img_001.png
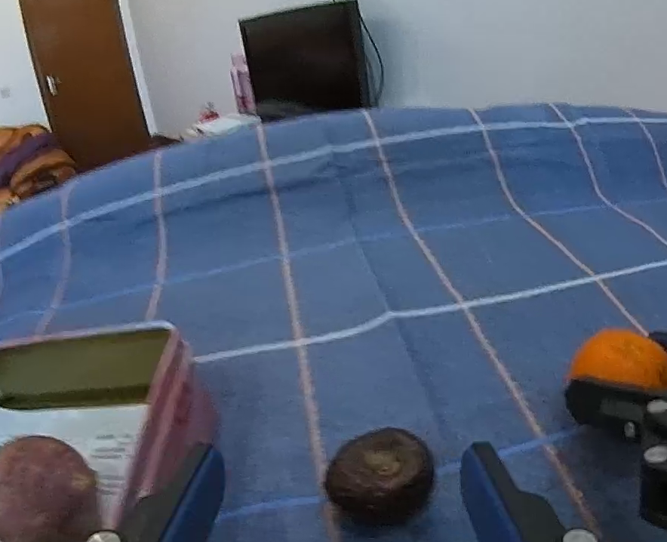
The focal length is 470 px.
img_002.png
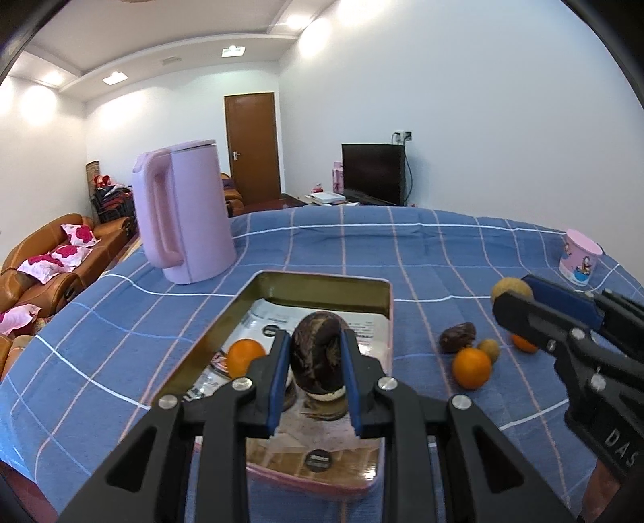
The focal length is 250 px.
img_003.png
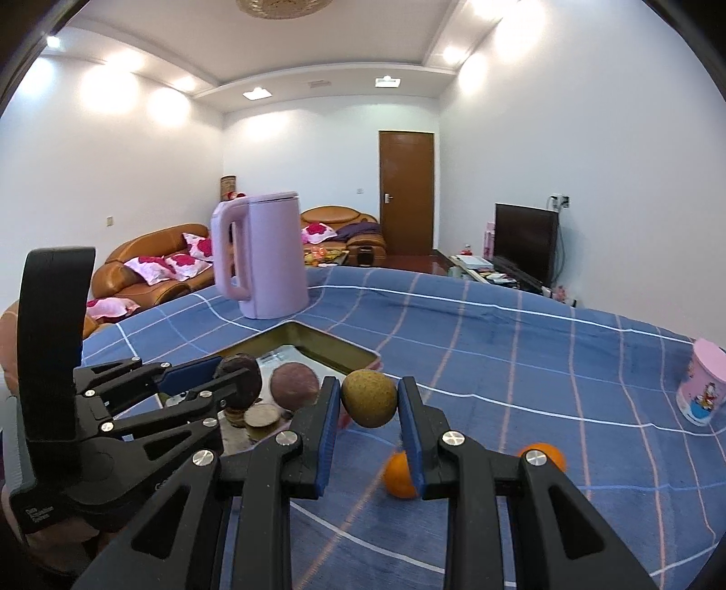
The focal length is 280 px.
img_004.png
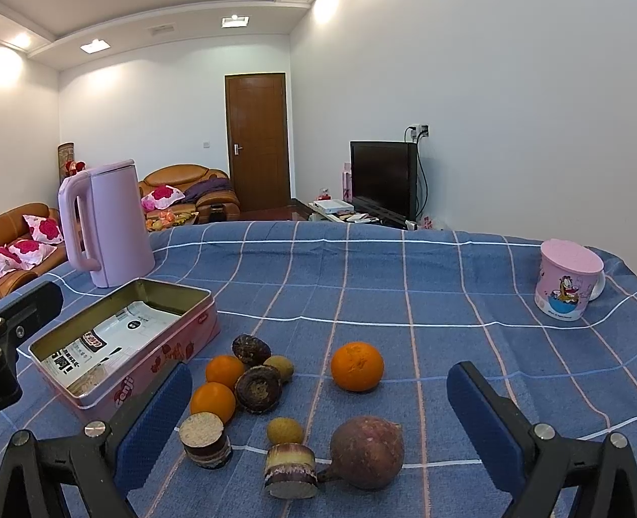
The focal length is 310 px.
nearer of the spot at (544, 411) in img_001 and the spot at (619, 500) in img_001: spot at (619, 500) in img_001
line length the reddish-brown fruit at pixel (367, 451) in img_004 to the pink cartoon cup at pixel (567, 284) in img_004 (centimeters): 34.0
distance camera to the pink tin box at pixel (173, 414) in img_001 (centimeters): 15.2
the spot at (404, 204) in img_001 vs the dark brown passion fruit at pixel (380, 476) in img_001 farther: spot at (404, 204) in img_001
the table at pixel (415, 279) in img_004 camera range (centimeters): 44.5
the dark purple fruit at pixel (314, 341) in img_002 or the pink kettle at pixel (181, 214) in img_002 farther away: pink kettle
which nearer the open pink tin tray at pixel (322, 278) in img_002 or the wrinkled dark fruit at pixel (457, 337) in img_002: wrinkled dark fruit
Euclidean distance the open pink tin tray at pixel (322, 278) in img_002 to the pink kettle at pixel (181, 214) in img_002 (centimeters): 22.1
